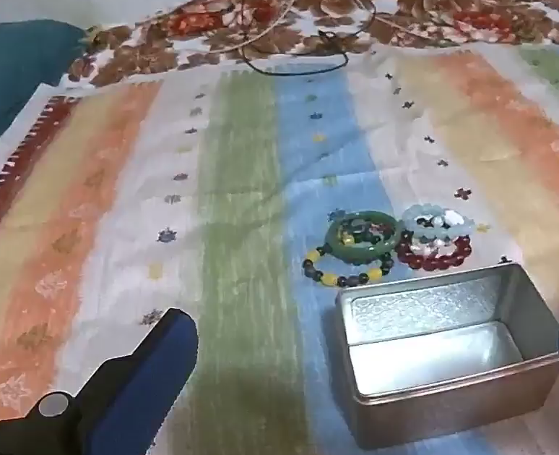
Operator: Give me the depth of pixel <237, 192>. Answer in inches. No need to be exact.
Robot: approximately 21in
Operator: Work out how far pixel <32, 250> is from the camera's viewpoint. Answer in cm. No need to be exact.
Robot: approximately 48cm
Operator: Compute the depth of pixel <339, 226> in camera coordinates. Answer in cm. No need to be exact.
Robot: approximately 45cm
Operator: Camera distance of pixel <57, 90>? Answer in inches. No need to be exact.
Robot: approximately 34in
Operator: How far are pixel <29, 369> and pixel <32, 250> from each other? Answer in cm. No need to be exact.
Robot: approximately 18cm
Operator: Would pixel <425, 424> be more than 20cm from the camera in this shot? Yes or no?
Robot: yes
